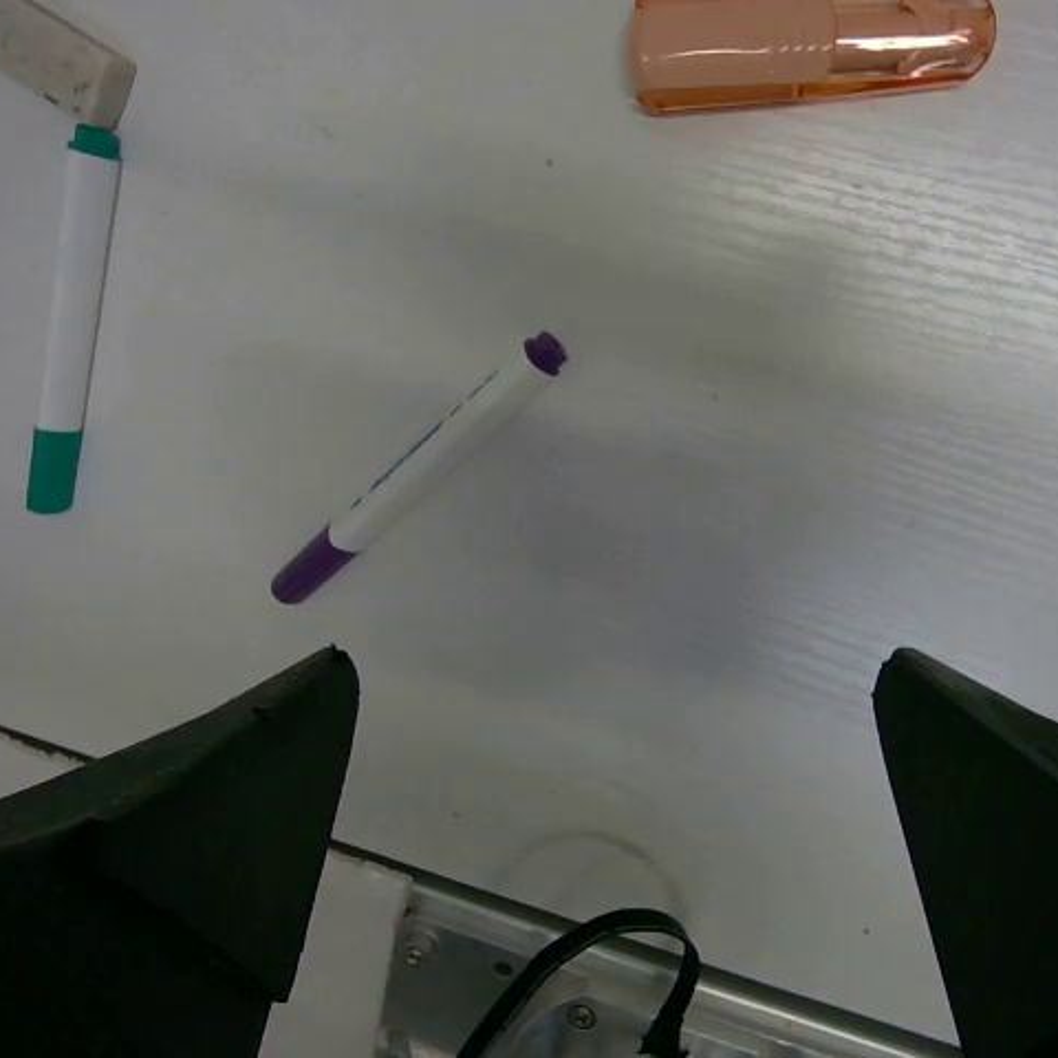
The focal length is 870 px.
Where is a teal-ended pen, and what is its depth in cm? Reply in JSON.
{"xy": [93, 159], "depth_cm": 24.6}
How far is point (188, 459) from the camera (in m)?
0.28
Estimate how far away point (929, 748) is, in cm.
12.4
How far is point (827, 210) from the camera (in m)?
0.22
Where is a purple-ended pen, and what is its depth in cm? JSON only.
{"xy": [514, 384], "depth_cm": 24.4}
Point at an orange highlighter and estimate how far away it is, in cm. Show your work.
Pixel: (699, 54)
Edges: (631, 56), (988, 56)
Apparent size = 988 − 631 = 357 px
True size ≈ 8.3 cm
Depth = focal length × true size / apparent size = 870 × 8.3 / 357 = 20.2 cm
